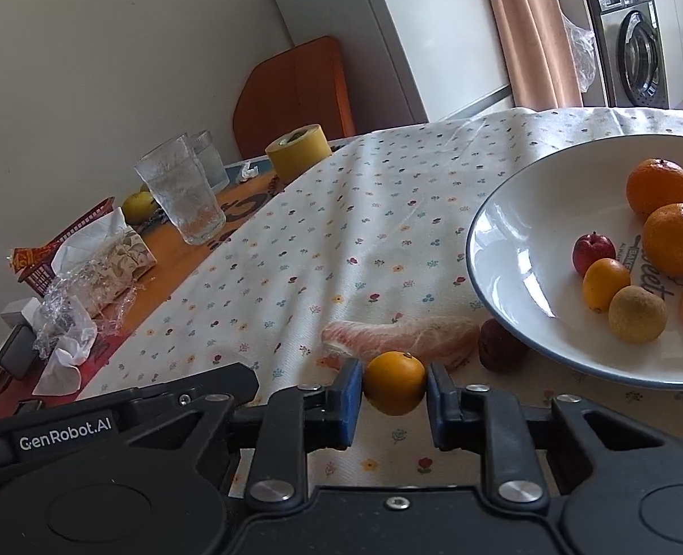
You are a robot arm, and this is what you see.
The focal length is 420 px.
What's the distance to the point at (x=490, y=96) from the camera position? [centimeters]
102.8 centimetres
am i right that the point at (x=261, y=260) is further from camera than the point at (x=464, y=477)
yes
depth of the point at (x=595, y=165)
[centimeters]
23.6 centimetres
What's the camera's distance to the point at (x=186, y=74)? [centimeters]
114.9 centimetres
Has the point at (x=665, y=326) got more than 8.3 centimetres of space between it and the camera?
yes
